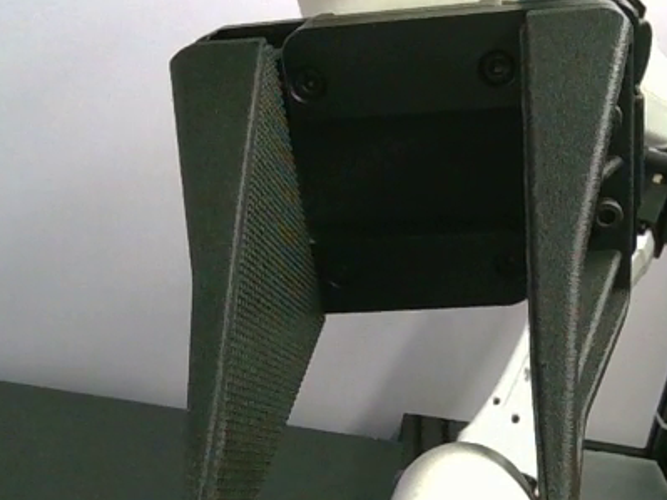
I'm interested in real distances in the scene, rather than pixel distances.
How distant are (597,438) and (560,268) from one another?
760 mm

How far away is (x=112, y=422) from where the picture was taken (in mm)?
736

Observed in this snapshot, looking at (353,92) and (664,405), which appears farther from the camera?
(664,405)

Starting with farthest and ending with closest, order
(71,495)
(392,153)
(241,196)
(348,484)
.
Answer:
1. (348,484)
2. (71,495)
3. (392,153)
4. (241,196)

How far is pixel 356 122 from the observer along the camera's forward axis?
0.481 feet

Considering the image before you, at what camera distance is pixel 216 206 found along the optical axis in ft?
0.420

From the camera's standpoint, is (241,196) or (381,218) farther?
(381,218)

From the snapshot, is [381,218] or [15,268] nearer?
[381,218]

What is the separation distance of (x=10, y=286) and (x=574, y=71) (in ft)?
2.499

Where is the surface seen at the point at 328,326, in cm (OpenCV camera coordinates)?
(-0.2, 8.0, 77.9)

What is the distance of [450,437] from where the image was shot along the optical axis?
0.767 meters

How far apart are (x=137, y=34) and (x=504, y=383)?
1.548 feet

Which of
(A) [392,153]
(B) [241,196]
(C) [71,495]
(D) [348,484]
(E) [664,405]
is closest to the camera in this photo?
(B) [241,196]

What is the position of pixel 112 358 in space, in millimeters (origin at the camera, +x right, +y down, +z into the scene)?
(-222, 111, 799)

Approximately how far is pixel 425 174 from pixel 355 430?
69.8 cm

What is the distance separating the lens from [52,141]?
0.745 meters

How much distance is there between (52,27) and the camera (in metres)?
0.714

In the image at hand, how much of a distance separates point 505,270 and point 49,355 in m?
0.739

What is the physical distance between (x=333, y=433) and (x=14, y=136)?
425mm

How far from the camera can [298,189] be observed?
0.151 metres

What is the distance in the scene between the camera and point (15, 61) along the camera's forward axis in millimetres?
727

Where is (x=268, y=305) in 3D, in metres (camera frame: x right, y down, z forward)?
(-0.011, 0.009, 0.128)

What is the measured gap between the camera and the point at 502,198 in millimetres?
147
